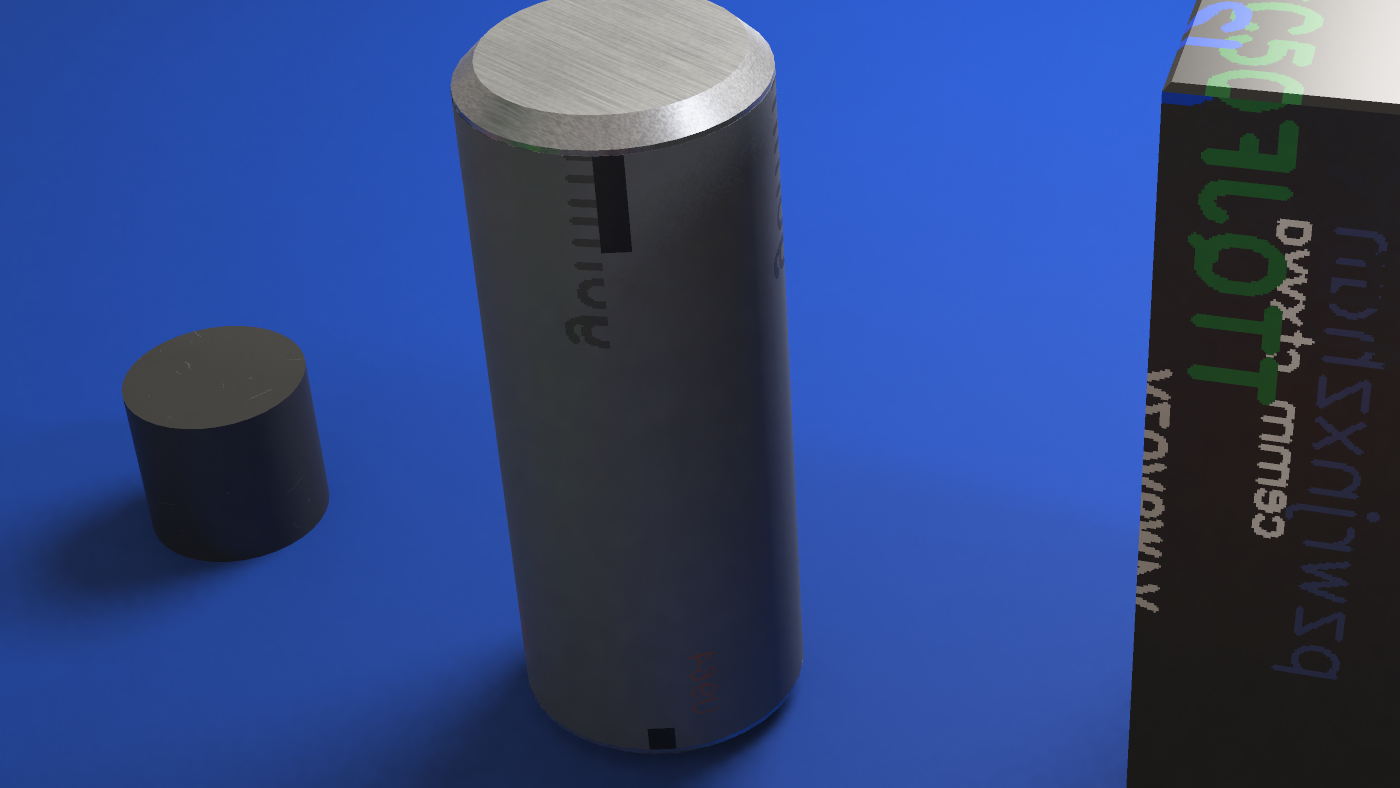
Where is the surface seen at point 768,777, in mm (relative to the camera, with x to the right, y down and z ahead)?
(13, 70, 452)

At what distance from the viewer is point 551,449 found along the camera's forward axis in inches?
16.52

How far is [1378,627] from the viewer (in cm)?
28.3

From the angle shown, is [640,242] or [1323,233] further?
[640,242]

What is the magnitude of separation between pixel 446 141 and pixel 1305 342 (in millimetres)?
421

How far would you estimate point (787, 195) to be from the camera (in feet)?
2.051

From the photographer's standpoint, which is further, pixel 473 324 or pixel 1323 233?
pixel 473 324

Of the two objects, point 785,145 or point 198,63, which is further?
point 198,63

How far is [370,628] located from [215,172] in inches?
7.90

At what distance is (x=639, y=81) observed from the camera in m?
0.391

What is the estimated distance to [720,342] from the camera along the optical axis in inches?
16.05

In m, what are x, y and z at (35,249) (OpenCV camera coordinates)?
(-0.168, -0.037, 0.626)

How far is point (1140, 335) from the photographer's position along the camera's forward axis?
0.564 meters

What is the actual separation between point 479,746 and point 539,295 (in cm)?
10.4

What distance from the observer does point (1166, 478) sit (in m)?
0.281

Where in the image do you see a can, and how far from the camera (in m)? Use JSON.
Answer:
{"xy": [638, 361], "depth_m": 0.404}

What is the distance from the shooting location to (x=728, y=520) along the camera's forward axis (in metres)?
0.428
